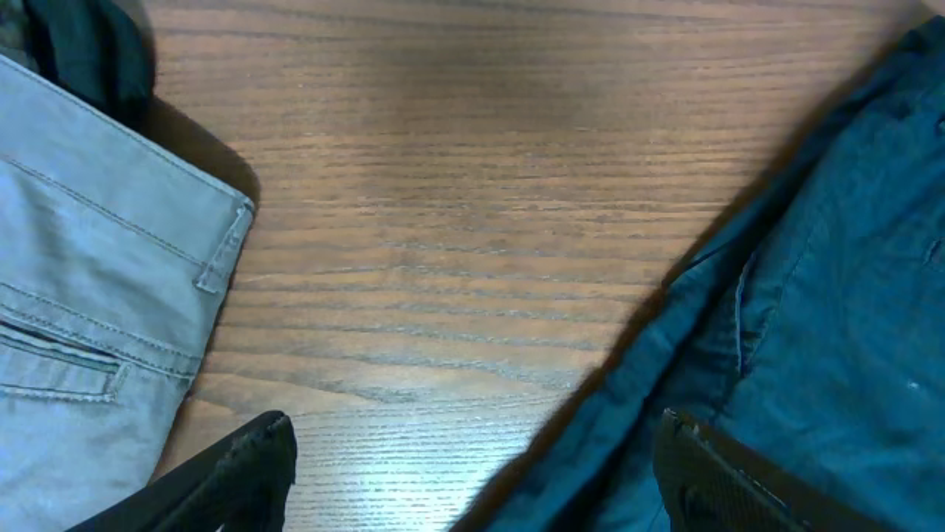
> What does the arm have to do, in the gripper's frame, to bring its fingertips to the dark garment at column 89, row 53 in inches?
left 6.9in, up 2.5in, forward 6.5in
> How far ahead, along the approach direction, is the navy cloth at column 827, row 296 from the gripper fingers in inches?
approx. 5.3in
> Should the TCP slide left or right to align with the navy cloth at column 827, row 296?
right
